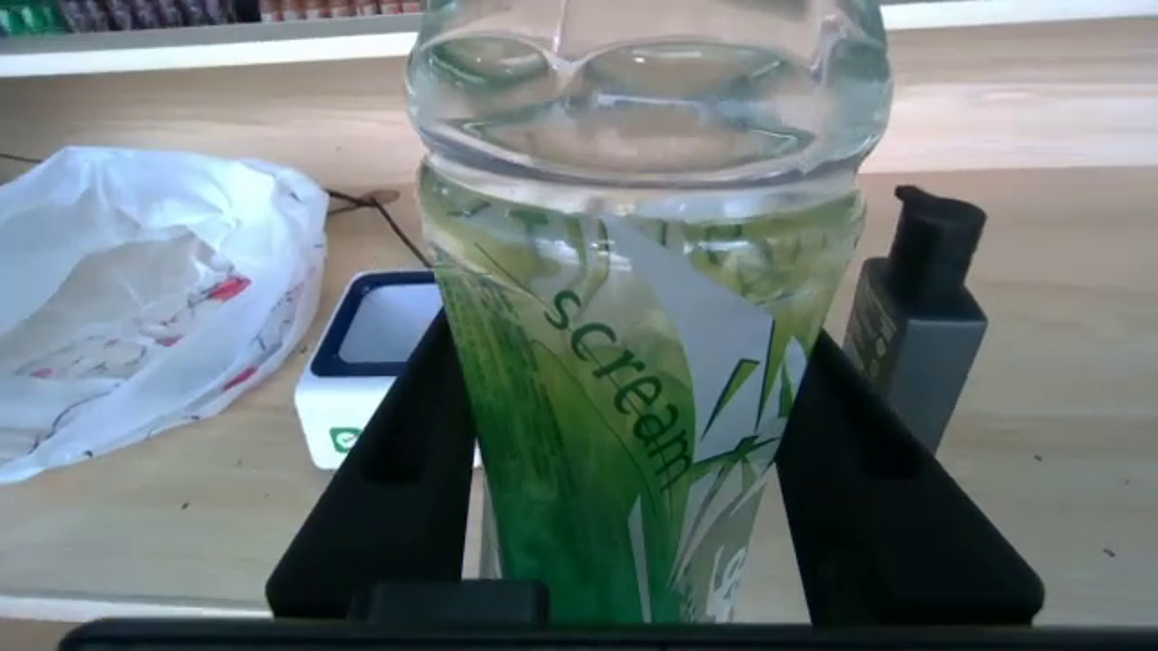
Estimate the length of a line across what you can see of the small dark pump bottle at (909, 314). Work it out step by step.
Real size ≈ 5.9 cm
Opposite edges: (854, 296), (981, 338)
Size in the image = √((981 − 854)² + (338 − 296)²) = 134 px
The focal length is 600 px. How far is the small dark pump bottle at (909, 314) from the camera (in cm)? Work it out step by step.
Depth = focal length × real size / size in the image = 600 × 5.9 / 134 = 26.4 cm
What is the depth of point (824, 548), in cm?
8.7
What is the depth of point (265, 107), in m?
0.650
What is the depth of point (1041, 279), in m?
0.450
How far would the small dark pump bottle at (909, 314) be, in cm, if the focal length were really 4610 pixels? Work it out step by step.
Depth = focal length × real size / size in the image = 4610 × 5.9 / 134 = 203.0 cm
